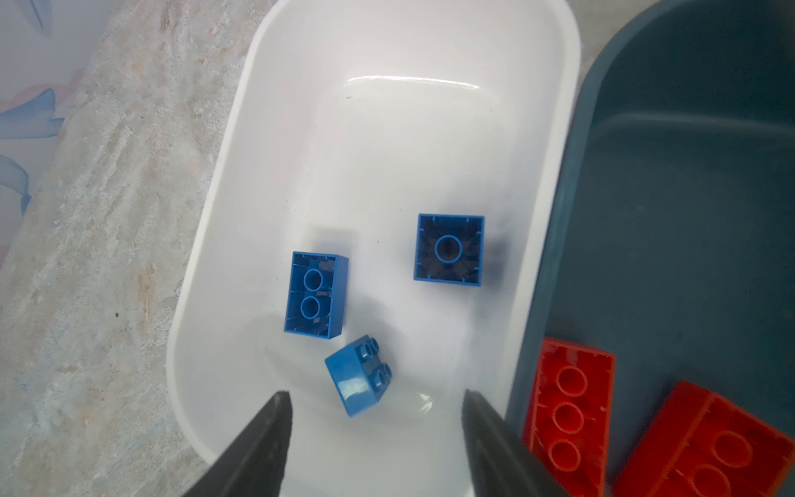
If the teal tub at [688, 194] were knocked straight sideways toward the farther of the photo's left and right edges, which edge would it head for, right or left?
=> left
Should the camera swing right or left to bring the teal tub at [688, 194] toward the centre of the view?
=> right
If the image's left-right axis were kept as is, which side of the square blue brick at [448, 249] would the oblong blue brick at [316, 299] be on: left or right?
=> left
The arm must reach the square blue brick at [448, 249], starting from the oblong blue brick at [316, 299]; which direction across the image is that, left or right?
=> right
